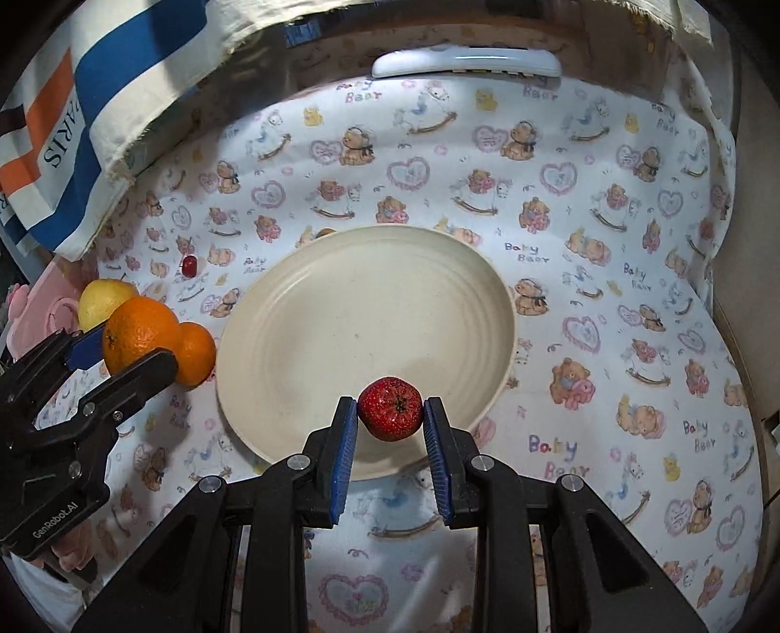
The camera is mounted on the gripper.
Q: Which way, right or left, should you tell someone standing in front of the camera and facing it to turn so the bear-print cloth near (610, 292) is straight ahead?
A: Left.
Q: Would a block dropped immediately to the image-right of the orange near (142, 334) crowd the space between the orange near (142, 334) and the small red fruit near (390, 408)?
A: Yes.
Q: If this image were shown on a transparent display and viewed from its front, is the orange near (142, 334) to the left or right of the small red fruit near (390, 408)?
A: Left.
